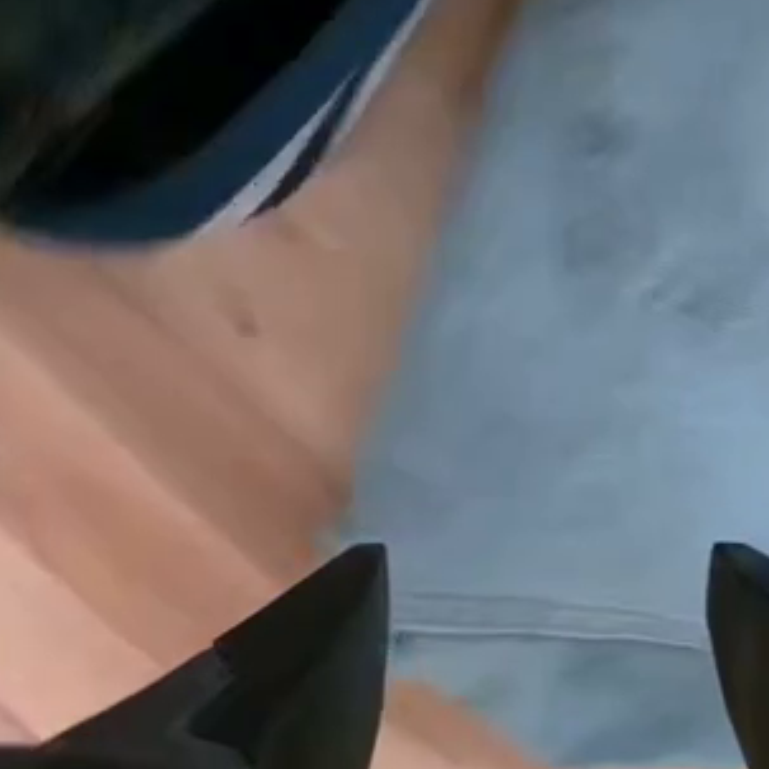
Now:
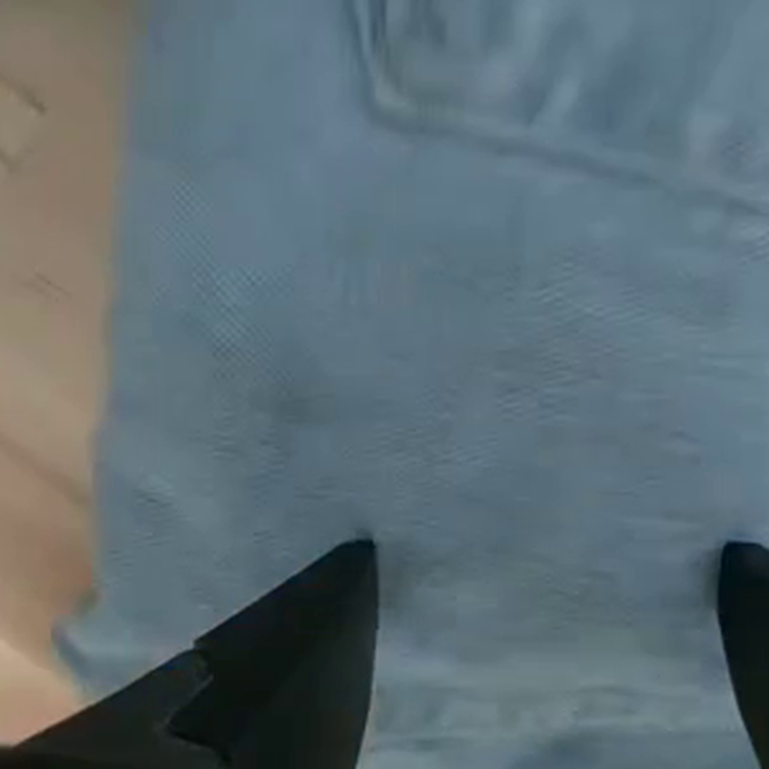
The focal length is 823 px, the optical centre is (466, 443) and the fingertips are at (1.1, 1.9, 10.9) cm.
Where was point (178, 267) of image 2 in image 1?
[449, 345]
